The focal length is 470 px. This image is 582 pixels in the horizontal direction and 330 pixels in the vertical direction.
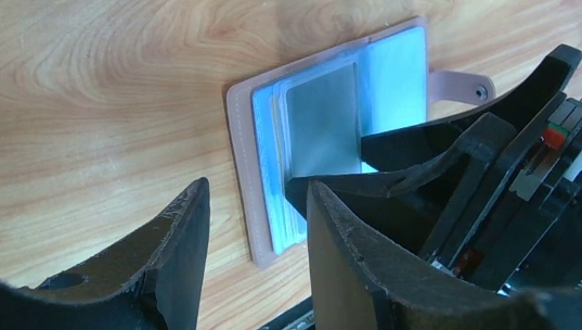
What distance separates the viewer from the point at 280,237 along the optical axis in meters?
0.257

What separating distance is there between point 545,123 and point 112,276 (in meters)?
0.147

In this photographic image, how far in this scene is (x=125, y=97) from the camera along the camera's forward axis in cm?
18.2

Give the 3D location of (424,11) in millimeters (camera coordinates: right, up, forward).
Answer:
(85, 99, 302)

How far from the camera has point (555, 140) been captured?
15.7 cm

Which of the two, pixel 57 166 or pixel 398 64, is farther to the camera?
pixel 398 64

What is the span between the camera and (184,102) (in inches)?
7.94

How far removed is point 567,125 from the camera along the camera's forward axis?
0.528 feet

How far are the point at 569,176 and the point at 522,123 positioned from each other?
5.9 cm

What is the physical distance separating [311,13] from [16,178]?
6.13 inches

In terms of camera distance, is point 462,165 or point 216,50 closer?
point 462,165

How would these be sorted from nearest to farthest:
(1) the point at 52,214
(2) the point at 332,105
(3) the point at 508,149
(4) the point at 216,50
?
(3) the point at 508,149, (1) the point at 52,214, (4) the point at 216,50, (2) the point at 332,105

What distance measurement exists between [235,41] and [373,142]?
0.103 m

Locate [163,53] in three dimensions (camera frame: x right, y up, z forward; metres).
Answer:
(-0.053, 0.046, 0.188)

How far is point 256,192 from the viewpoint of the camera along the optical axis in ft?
0.784

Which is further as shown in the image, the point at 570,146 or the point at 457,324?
the point at 570,146

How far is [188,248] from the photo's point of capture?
10.0cm

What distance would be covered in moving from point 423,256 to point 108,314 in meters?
0.139

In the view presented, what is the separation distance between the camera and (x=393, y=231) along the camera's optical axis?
0.193 m

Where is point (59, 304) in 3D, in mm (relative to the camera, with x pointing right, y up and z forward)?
(-20, -12, 40)

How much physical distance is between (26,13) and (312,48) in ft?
0.453

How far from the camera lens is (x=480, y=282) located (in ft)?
0.580

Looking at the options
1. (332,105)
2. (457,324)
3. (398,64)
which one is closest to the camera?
(457,324)
